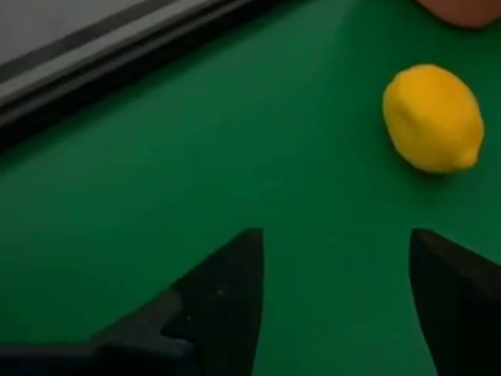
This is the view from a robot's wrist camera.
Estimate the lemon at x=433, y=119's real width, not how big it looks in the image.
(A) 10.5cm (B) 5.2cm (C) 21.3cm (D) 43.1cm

B

